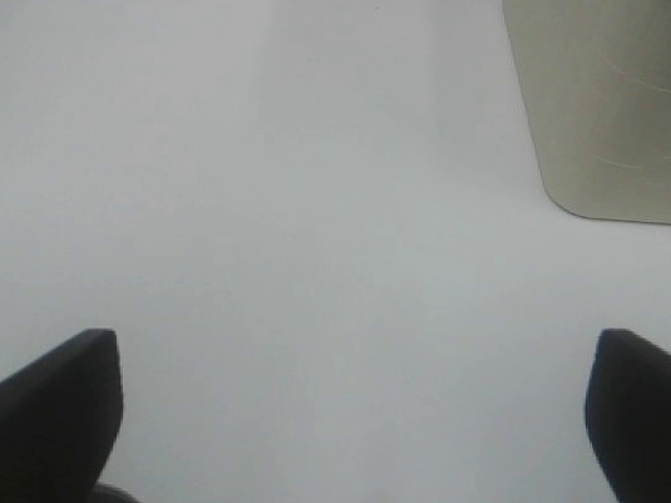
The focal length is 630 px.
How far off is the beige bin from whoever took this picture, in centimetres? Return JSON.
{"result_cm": 37.0}
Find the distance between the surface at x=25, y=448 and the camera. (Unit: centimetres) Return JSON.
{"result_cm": 9.1}
